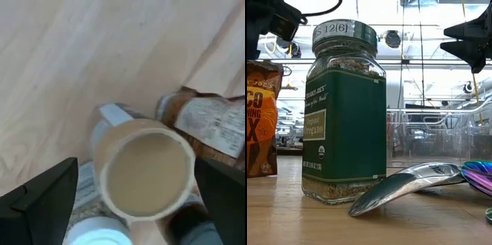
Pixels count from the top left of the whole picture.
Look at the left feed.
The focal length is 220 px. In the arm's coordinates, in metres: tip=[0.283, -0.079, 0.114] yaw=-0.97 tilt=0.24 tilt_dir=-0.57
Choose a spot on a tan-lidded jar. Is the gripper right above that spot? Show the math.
Tan-lidded jar: at (143, 173)
Spot straight below the gripper: (132, 159)
Gap right in the image ≈ 0.007 m
Gap up in the image ≈ -0.008 m
Image right, in the arm's axes = (cos(yaw), sin(yaw)) = (cos(-0.97), sin(-0.97)) = (0.565, -0.825)
Image up, in the arm's axes = (-sin(yaw), cos(yaw)) = (0.825, 0.565)
Move = gap right × image right + gap up × image up = 0.007 × (0.565, -0.825) + (-0.008) × (0.825, 0.565) = (-0.003, -0.010) m
Goal = tip + move = (0.283, -0.079) + (-0.003, -0.010) = (0.280, -0.089) m
Distance to move = √((-0.003)² + (-0.010)²) = 0.010 m
Lined up (within 0.02 m)? 0.010 < 0.02, so yes
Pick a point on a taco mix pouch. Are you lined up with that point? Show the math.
Taco mix pouch: at (221, 126)
Spot straight below the gripper: (132, 159)
Gap right in the image ≈ 0.070 m
Gap up in the image ≈ 0.007 m
Image right, in the arm's axes = (cos(yaw), sin(yaw)) = (cos(-0.97), sin(-0.97)) = (0.565, -0.825)
Image up, in the arm's axes = (-sin(yaw), cos(yaw)) = (0.825, 0.565)
Move = gap right × image right + gap up × image up = 0.070 × (0.565, -0.825) + 0.007 × (0.825, 0.565) = (0.045, -0.054) m
Goal = tip + move = (0.283, -0.079) + (0.045, -0.054) = (0.328, -0.133) m
Distance to move = √(0.045² + (-0.054)²) = 0.070 m
Lined up (within 0.02 m)? 0.070 ≥ 0.02, so no
